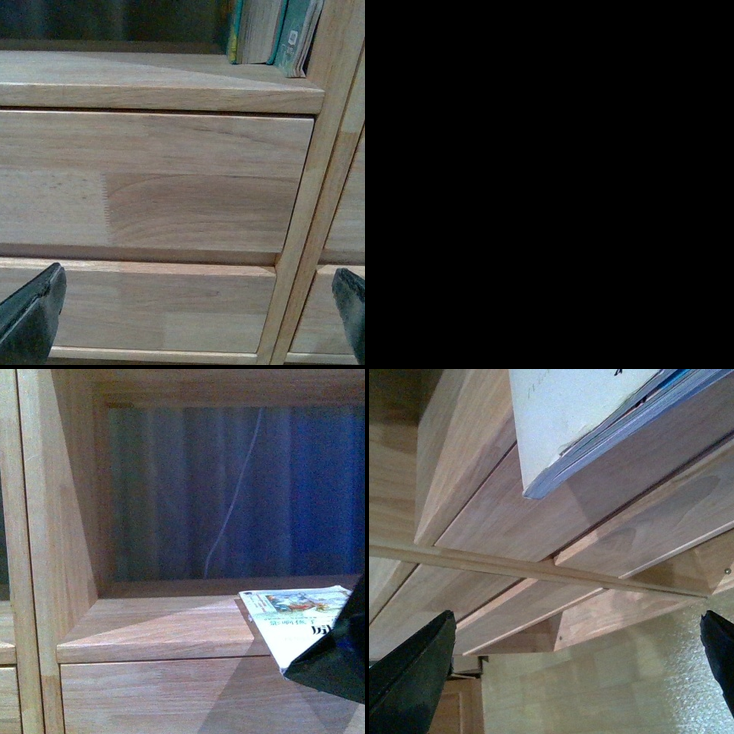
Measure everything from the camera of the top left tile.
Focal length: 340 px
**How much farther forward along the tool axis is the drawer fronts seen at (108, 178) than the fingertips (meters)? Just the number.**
0.194

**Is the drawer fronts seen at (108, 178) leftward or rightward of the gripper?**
left

